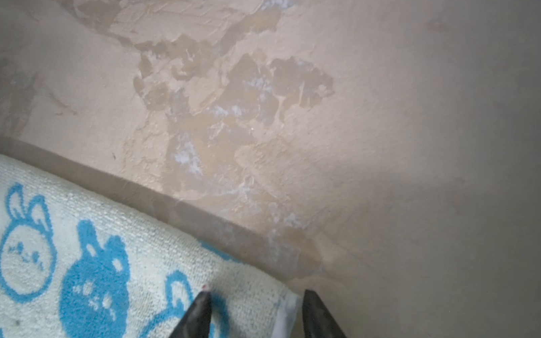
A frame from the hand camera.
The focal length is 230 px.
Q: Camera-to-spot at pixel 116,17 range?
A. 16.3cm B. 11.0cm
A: A.
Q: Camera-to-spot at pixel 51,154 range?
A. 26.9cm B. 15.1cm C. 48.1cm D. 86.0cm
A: B.
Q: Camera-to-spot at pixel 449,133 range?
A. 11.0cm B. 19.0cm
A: A.
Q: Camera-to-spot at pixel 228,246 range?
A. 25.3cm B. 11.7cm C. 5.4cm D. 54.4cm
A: B.
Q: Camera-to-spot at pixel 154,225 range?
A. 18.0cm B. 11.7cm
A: B.
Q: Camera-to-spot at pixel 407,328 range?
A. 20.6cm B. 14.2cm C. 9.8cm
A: C.
